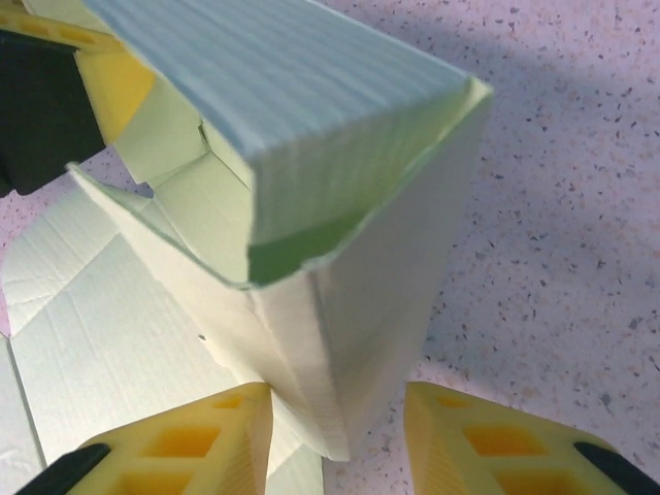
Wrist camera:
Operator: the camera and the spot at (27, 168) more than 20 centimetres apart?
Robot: no
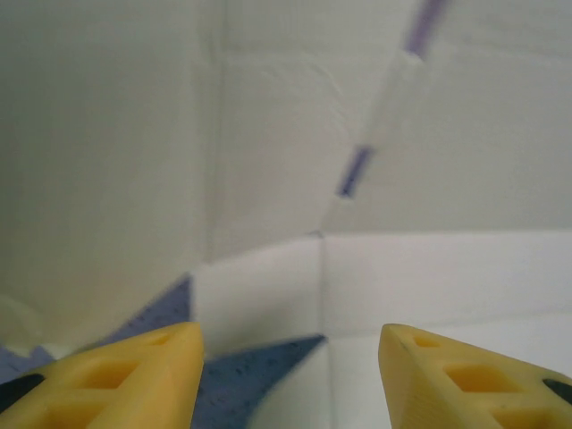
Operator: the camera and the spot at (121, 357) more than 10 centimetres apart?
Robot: no
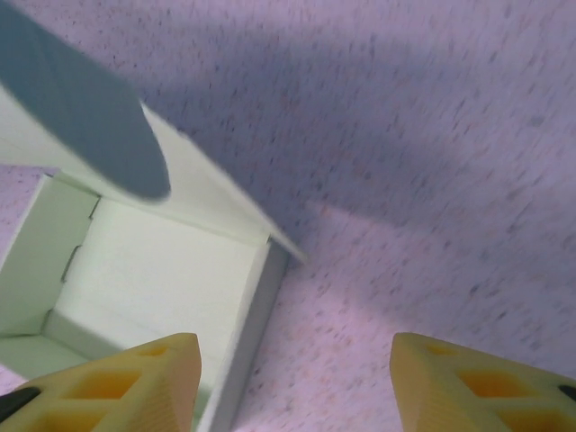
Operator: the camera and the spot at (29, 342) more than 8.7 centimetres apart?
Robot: yes
